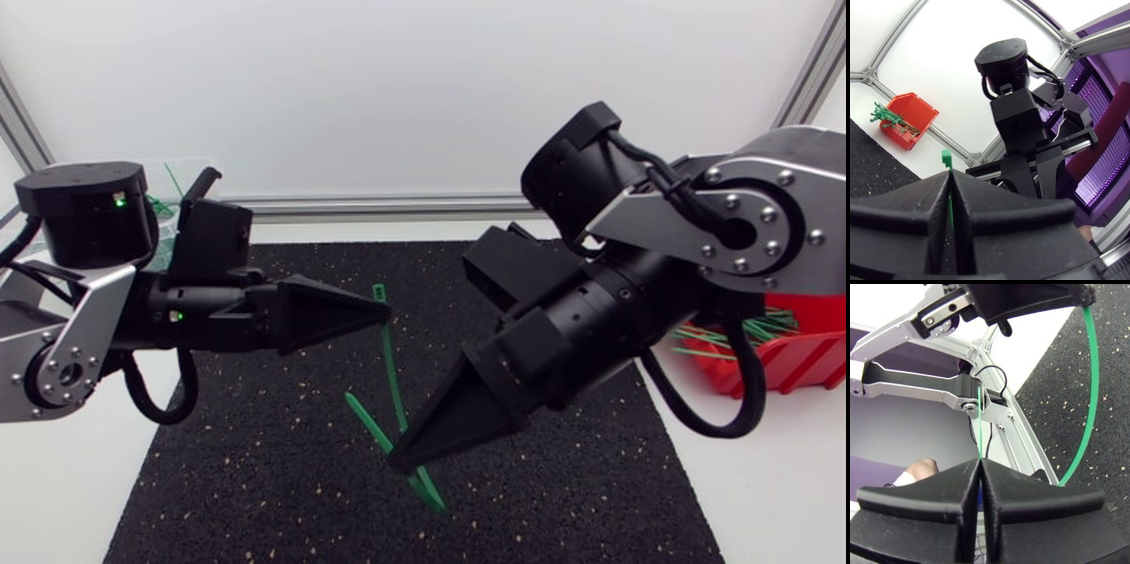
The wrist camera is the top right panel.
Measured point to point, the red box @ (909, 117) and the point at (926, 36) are 38.8 centimeters apart.
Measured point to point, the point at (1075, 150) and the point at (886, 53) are 86.6 centimeters apart.
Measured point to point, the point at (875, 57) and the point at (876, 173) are 63.2 centimeters apart.
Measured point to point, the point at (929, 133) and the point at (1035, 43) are 66.2 centimeters apart.
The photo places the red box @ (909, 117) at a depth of 65.8 centimeters.
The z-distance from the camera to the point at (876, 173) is 32.8 centimeters.
